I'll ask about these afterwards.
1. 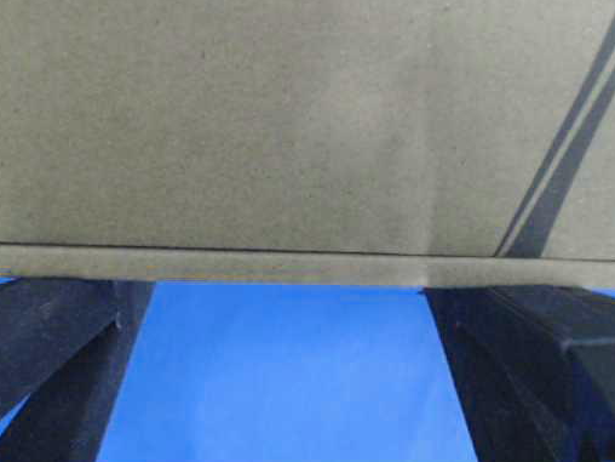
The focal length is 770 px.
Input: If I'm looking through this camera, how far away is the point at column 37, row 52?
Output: 0.104 metres
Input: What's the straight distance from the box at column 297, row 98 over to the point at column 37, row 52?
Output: 0.036 metres
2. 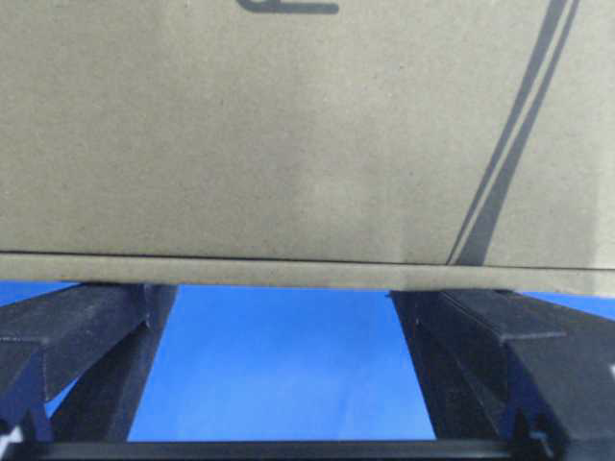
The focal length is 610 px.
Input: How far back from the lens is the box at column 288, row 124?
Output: 0.108 metres
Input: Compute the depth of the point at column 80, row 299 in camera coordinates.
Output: 0.104 metres
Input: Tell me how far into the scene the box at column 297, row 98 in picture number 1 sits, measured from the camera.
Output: 0.107 metres
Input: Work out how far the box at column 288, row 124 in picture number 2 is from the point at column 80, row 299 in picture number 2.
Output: 0.047 metres
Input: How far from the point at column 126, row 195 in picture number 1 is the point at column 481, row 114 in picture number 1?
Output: 0.052 metres
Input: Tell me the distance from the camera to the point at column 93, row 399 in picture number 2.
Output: 0.118 metres
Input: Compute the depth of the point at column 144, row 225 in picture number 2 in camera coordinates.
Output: 0.112 metres
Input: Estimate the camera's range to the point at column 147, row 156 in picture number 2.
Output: 0.109 metres
